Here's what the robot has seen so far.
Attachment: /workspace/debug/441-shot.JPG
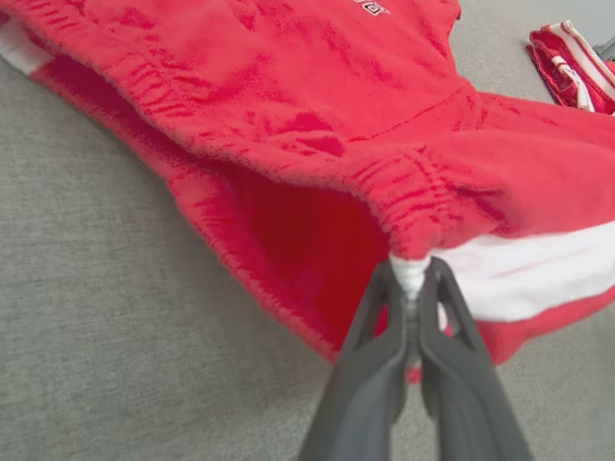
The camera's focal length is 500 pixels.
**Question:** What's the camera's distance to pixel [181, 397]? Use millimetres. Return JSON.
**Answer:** {"estimate_mm": 181}

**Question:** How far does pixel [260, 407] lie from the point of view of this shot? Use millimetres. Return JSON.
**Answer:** {"estimate_mm": 191}

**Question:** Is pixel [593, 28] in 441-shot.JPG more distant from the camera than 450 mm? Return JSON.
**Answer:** {"estimate": true}

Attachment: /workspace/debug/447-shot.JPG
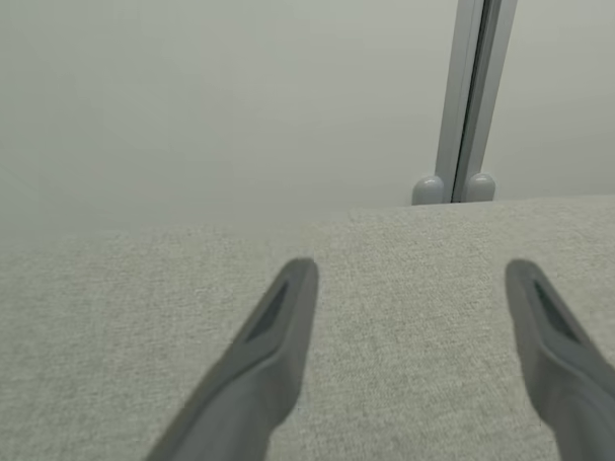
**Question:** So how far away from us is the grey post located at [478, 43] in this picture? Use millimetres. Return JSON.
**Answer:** {"estimate_mm": 536}

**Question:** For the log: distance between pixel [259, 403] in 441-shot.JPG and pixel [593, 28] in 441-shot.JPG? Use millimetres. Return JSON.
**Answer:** {"estimate_mm": 1196}

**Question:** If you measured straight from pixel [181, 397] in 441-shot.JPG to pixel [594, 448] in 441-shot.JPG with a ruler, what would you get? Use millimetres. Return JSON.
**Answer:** {"estimate_mm": 237}

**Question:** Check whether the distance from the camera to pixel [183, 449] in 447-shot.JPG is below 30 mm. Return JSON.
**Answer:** {"estimate": false}

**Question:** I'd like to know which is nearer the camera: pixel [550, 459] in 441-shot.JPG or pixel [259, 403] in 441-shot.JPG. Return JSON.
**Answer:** {"estimate": "pixel [259, 403] in 441-shot.JPG"}

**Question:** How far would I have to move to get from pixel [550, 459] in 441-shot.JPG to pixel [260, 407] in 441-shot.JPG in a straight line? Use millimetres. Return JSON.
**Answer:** {"estimate_mm": 166}

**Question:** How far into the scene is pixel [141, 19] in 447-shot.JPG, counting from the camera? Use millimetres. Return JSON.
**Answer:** {"estimate_mm": 490}

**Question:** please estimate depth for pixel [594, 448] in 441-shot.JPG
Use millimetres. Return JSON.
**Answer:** {"estimate_mm": 264}

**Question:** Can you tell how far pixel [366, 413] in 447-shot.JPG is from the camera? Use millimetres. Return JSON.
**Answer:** {"estimate_mm": 166}

